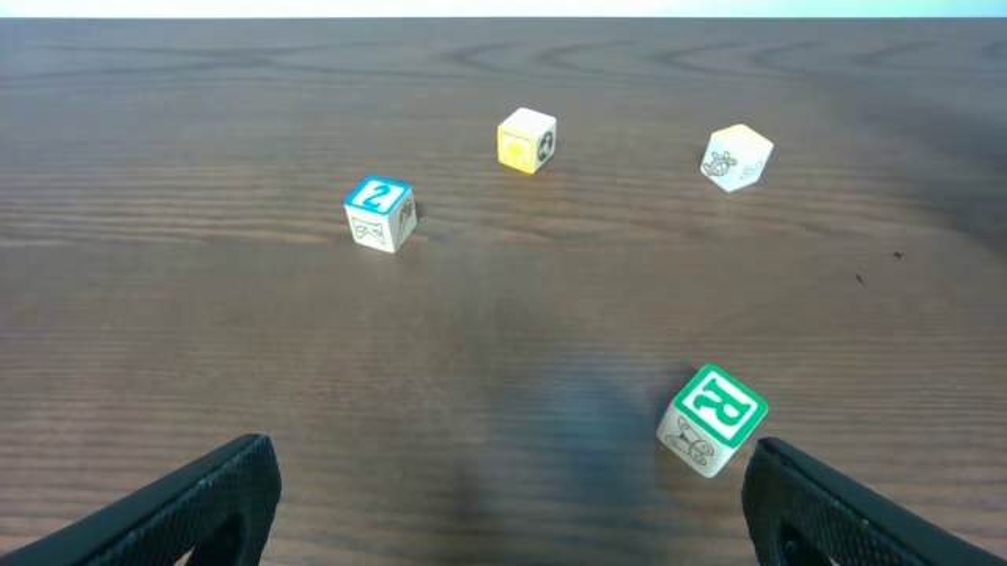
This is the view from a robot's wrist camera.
The pale block @ <379, 203> measures forty-three millimetres across.
The distance between the lens and the pale block @ <379, 203> is two hundred eighty-seven millimetres.
